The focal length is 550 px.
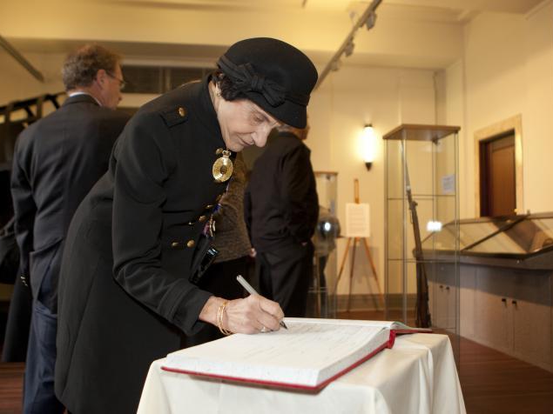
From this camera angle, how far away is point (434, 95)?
7740 millimetres

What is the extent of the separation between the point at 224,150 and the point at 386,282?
3049mm

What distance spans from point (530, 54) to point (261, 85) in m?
5.65

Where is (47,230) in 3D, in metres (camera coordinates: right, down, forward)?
(-0.78, 0.08, 1.94)

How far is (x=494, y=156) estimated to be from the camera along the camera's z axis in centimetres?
676

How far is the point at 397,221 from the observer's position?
12.9 ft

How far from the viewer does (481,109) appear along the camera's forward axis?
6.89 metres

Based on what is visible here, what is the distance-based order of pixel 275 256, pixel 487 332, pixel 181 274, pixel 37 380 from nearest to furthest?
pixel 181 274, pixel 37 380, pixel 275 256, pixel 487 332

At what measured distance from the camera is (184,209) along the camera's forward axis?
1182 mm

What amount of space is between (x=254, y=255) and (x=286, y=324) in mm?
3073

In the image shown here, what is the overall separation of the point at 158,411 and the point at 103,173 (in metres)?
1.22

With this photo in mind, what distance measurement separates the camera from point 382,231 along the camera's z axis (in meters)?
7.84

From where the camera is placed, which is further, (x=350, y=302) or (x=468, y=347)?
(x=350, y=302)

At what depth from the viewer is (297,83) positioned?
106cm

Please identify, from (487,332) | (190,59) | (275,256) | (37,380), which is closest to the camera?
(37,380)

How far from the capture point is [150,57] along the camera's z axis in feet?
25.1

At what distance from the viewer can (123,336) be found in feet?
3.88

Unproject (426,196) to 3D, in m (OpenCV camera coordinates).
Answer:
(1.06, -0.08, 3.85)

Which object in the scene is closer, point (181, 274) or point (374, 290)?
point (181, 274)

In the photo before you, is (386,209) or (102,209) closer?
(102,209)

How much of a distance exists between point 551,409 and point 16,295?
9.23 feet

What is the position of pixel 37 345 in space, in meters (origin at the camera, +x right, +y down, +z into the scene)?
(-0.82, 0.48, 1.94)

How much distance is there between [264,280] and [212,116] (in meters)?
2.83
